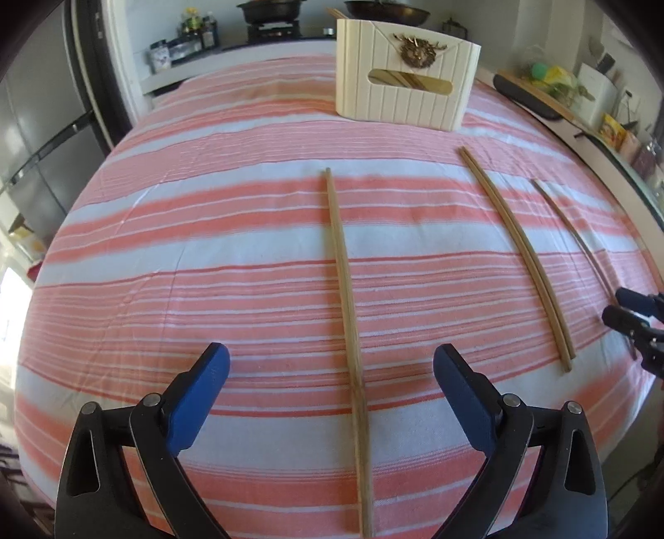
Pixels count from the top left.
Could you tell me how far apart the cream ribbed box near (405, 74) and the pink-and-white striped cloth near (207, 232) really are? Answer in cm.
25.0 cm
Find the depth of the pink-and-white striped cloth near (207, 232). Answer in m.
0.158 m
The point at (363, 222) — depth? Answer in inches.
6.4 in
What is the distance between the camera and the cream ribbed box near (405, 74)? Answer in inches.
8.0 in
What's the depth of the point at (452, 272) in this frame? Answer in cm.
14.3 cm
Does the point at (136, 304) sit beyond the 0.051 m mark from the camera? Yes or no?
Yes
